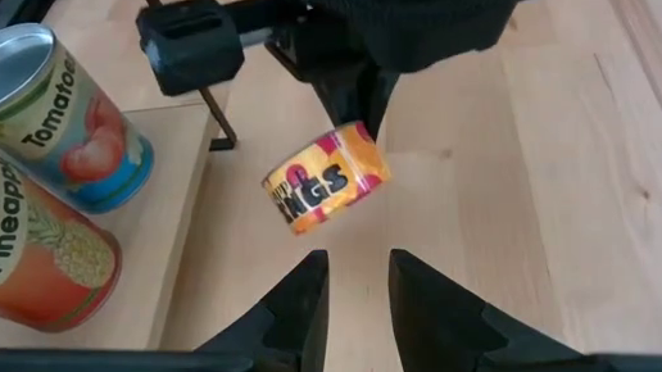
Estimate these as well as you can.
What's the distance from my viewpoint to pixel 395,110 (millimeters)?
332 millimeters
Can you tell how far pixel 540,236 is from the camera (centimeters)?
25.7 centimeters
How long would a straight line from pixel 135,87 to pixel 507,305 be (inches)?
14.9 inches
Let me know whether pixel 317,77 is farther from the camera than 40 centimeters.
no
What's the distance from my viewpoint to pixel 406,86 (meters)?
0.345 meters
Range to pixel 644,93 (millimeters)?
300 millimeters
